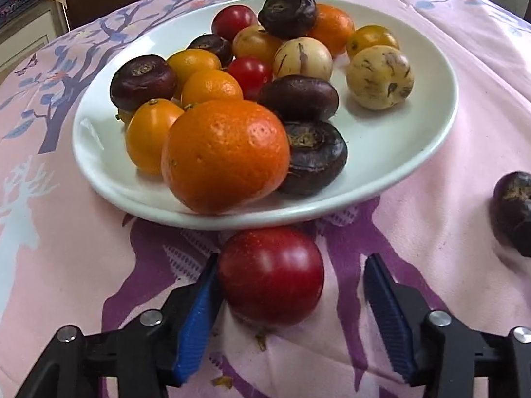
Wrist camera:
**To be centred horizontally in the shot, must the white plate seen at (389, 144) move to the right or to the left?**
Left.

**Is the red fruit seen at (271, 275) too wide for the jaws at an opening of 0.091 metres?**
No.

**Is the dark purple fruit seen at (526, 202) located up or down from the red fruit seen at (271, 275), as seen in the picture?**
Up.

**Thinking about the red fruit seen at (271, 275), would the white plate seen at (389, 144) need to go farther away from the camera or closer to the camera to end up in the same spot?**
Closer.

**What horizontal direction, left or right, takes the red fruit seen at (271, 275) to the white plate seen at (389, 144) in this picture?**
Right.

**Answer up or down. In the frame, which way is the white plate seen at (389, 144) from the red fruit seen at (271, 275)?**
Up.

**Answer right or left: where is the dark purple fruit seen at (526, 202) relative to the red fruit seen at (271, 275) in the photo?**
Right.

